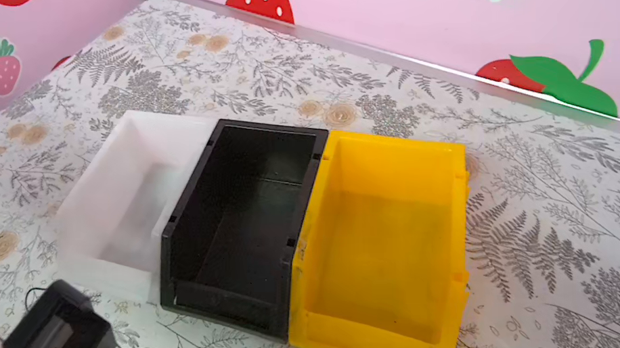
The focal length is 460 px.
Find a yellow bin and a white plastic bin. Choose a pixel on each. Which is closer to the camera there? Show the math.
Yellow bin: at (378, 282), depth ≈ 41.2 cm
White plastic bin: at (112, 217), depth ≈ 51.3 cm
Depths: 41.2 < 51.3
Answer: yellow bin
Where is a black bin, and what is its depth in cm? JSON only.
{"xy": [233, 226], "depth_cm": 48.5}
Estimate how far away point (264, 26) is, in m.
0.74
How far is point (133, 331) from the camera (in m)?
0.43
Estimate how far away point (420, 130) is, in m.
0.52
